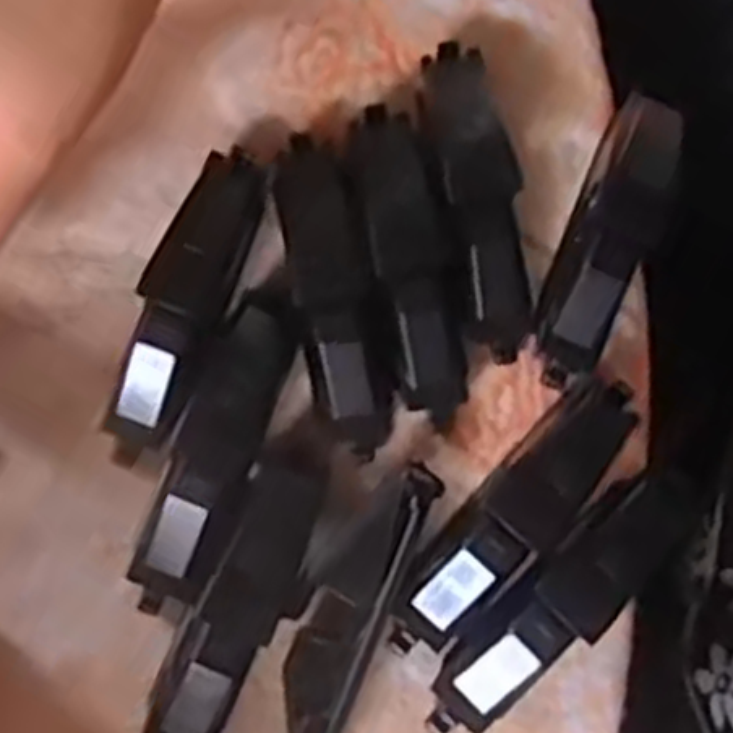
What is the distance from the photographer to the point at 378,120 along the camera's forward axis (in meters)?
0.285

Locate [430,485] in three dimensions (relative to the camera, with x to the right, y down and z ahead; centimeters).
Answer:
(1.5, 2.8, 26.7)

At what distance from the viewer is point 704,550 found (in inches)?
14.09

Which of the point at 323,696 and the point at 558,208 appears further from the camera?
the point at 558,208

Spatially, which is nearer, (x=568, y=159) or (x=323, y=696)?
(x=323, y=696)

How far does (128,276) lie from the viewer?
286 millimetres

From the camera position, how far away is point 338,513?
28.2cm

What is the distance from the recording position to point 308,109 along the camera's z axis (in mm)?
294

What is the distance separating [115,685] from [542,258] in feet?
0.495

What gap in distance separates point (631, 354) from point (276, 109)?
113 mm

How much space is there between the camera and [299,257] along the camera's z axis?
0.871 feet

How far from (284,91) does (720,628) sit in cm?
19.9

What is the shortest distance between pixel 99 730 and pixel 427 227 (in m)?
0.144

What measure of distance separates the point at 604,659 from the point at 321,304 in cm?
11.1

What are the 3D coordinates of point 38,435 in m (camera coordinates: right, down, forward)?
(-0.083, 0.017, 0.280)

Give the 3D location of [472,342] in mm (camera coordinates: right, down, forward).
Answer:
(27, -6, 283)

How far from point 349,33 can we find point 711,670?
205mm

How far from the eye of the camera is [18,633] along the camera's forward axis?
0.275 meters

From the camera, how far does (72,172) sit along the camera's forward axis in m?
0.289

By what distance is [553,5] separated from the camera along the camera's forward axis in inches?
11.78

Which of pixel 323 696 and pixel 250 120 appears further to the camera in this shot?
pixel 250 120
